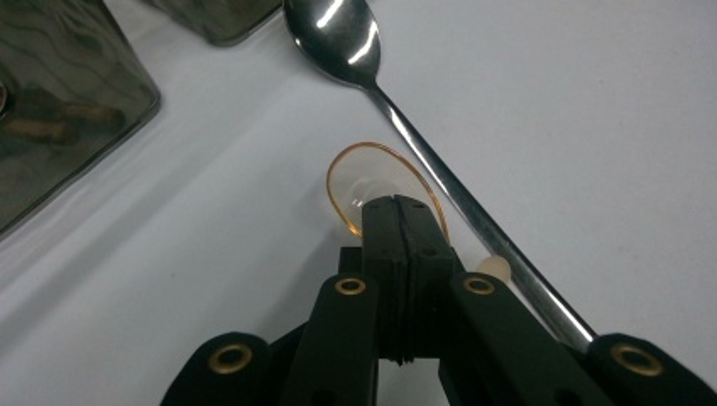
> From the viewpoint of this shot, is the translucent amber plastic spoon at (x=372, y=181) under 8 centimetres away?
No
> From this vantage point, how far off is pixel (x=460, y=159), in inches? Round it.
5 inches
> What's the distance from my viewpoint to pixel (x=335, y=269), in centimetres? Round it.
11 centimetres
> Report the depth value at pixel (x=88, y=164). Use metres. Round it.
0.12 metres
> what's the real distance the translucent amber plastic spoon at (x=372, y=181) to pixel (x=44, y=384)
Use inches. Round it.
4 inches
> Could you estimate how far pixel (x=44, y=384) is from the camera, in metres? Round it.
0.10 metres
